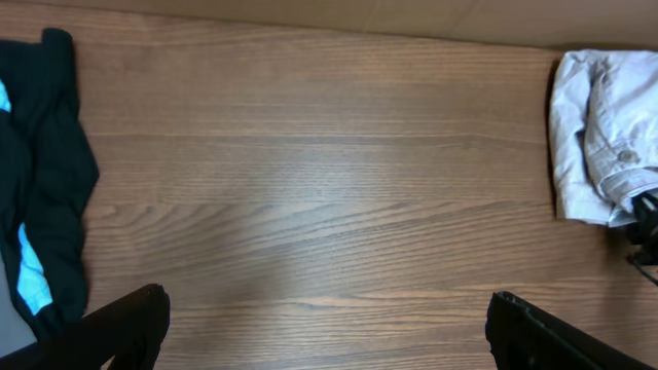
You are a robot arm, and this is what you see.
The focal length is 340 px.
Is the black garment at [48, 170] to the gripper's left or to its right? Tell me briefly. Answer: I'm going with left.
What's the distance to the black garment at [48, 170] from the camera position? Tell me briefly. Answer: I'd estimate 36.7 cm.
